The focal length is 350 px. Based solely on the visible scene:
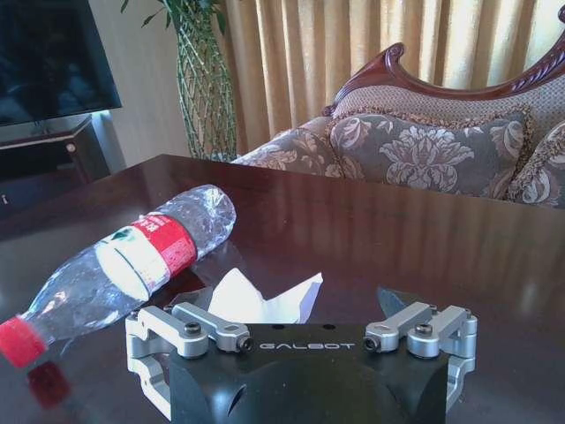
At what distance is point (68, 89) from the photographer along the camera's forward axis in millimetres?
1962

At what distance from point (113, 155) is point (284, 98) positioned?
1276mm

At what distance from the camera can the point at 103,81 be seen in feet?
6.62

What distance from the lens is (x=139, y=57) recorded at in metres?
2.42

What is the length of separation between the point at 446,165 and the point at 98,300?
1.23 meters

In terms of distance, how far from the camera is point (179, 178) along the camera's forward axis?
0.56m

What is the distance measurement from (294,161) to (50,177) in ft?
4.72

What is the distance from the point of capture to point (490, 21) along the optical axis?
1626 millimetres

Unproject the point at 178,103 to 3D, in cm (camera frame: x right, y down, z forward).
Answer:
(-79.9, -88.3, 275.0)

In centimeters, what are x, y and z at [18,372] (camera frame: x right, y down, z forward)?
(-19.1, 11.6, 25.0)

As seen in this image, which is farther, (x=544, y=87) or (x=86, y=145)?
(x=86, y=145)

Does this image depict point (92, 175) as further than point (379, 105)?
Yes

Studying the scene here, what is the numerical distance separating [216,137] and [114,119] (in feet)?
2.81

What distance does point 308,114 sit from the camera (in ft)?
7.78

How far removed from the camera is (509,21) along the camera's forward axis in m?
1.59

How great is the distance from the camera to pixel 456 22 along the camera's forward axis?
1.69 metres

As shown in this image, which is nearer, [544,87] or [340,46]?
[544,87]

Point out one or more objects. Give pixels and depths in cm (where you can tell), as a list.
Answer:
- screen [53,71]: 189.9 cm
- clear plastic bottle [133,260]
